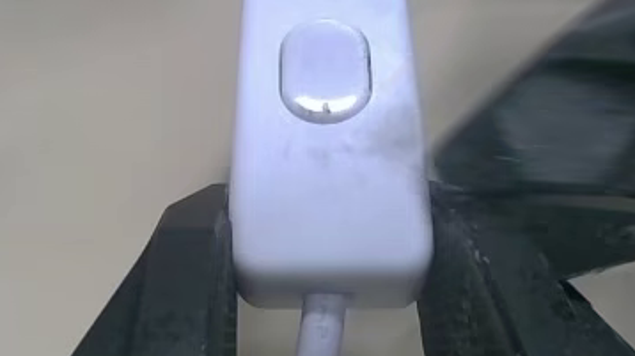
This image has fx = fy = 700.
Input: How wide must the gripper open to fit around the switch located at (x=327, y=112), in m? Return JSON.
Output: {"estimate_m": 0.012}
